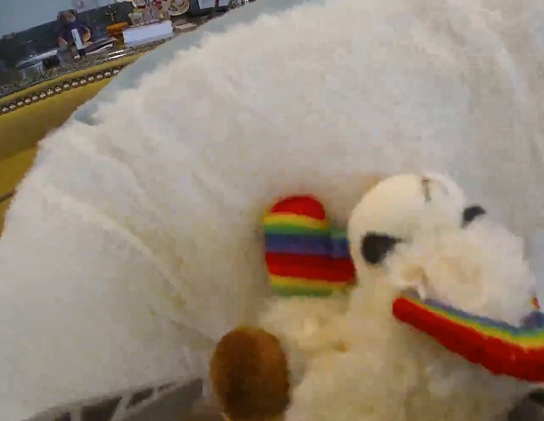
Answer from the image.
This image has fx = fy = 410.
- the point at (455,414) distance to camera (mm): 88
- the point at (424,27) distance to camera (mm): 133
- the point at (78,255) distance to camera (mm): 135
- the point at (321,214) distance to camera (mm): 128
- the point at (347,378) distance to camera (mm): 100
